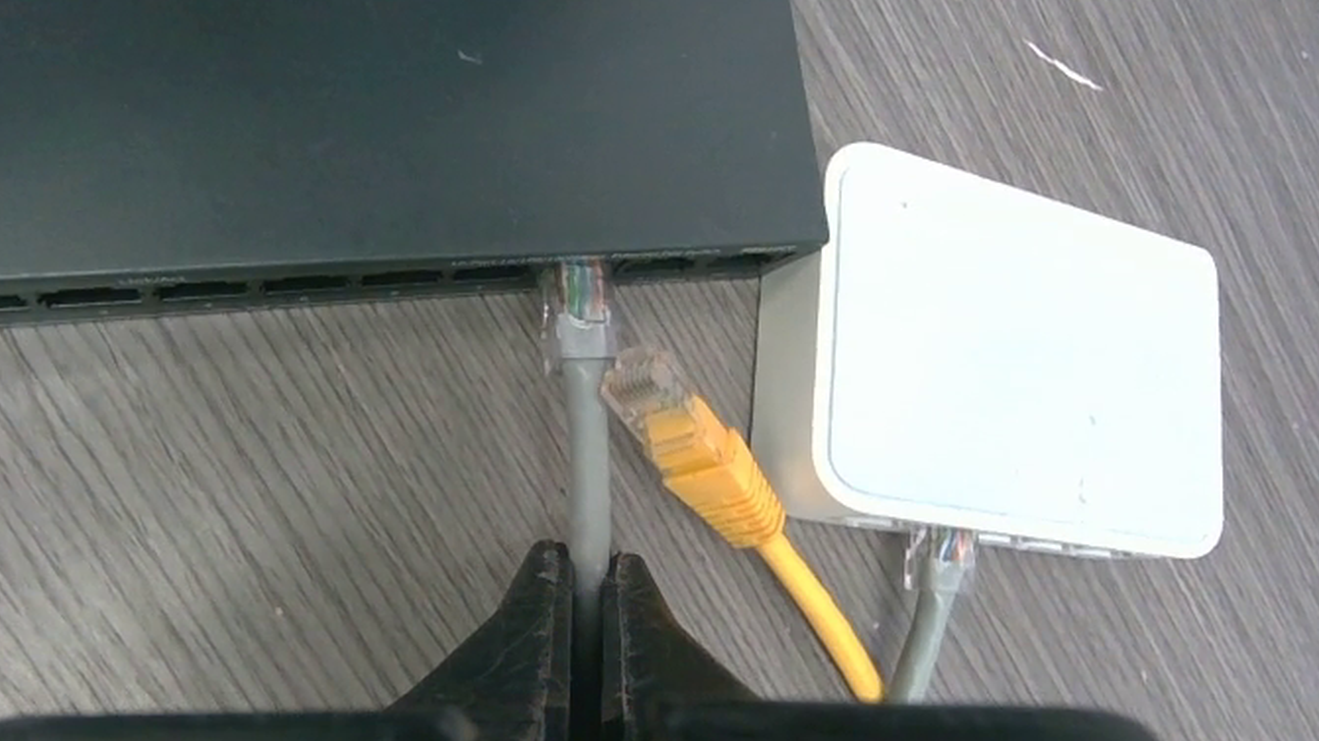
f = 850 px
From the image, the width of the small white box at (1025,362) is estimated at 7.1cm.
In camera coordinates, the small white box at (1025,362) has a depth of 16.3cm.
